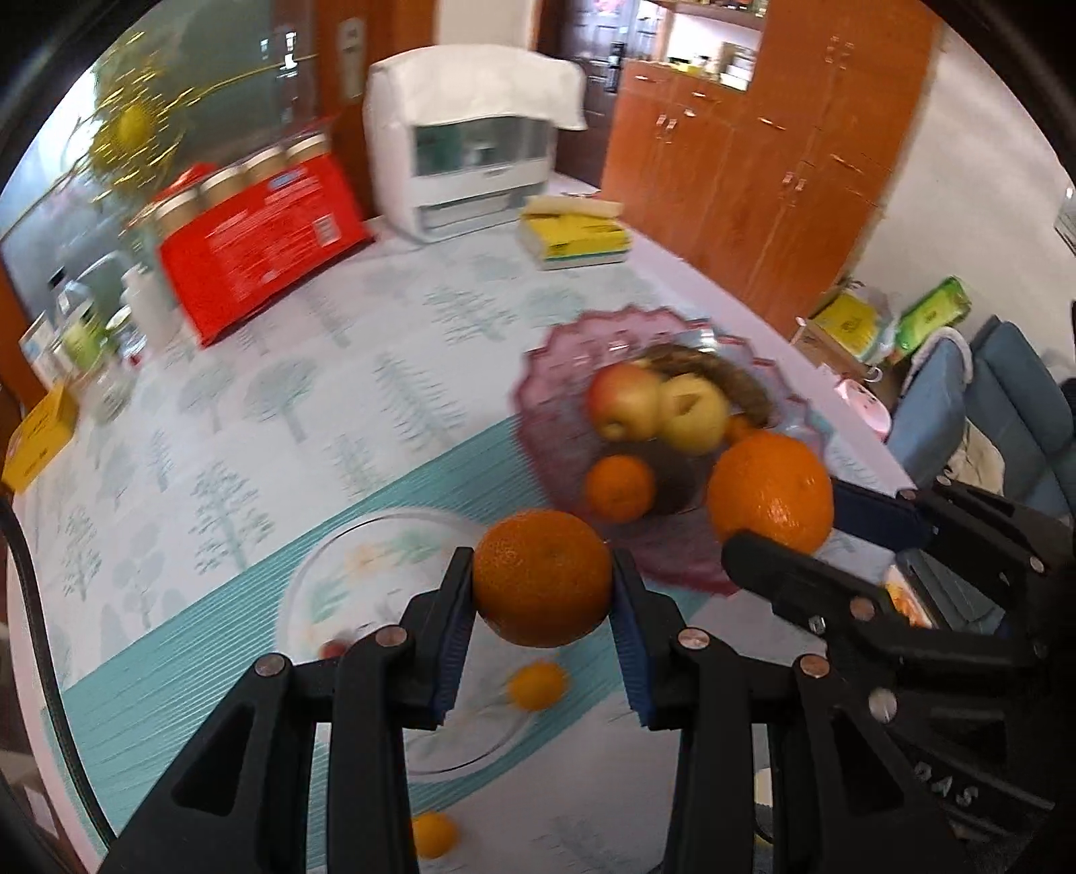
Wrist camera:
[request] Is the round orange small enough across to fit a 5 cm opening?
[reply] yes
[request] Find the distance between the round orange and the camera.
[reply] The round orange has a depth from the camera of 9.5 cm.
